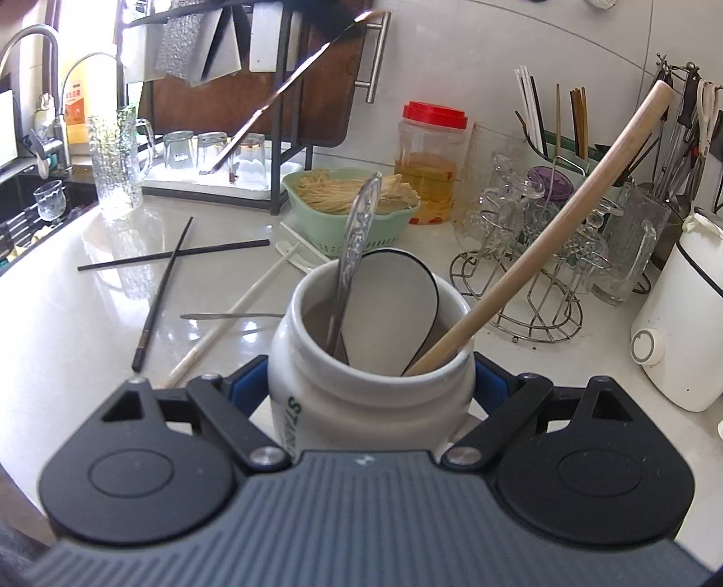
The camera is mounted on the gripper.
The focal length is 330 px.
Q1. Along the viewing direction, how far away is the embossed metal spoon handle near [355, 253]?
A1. 11.9 cm

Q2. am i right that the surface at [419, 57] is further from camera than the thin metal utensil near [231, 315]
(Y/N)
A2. Y

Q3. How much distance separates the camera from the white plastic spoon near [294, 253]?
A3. 36.1 cm

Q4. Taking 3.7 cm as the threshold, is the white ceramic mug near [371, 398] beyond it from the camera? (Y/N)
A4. Y

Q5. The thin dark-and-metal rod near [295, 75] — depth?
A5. 37.8 cm

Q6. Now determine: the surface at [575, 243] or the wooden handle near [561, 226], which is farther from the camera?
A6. the surface at [575, 243]

